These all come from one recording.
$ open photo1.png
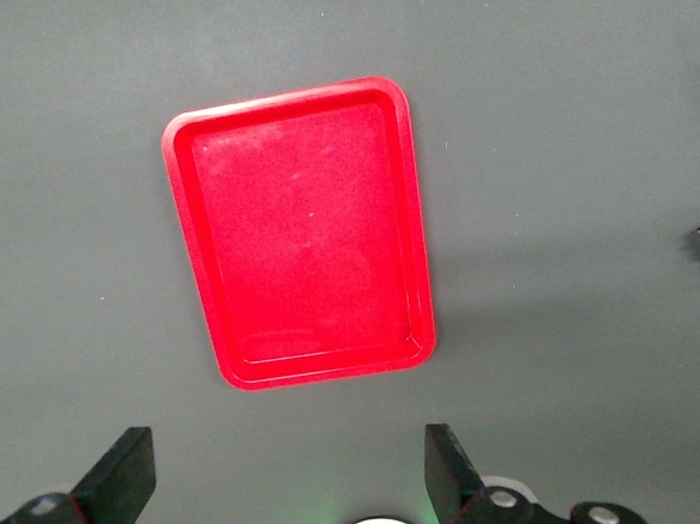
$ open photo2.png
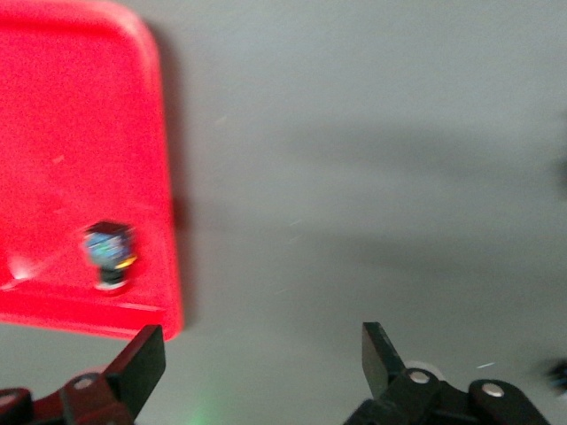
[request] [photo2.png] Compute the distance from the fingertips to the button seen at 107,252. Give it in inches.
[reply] 9.4 inches
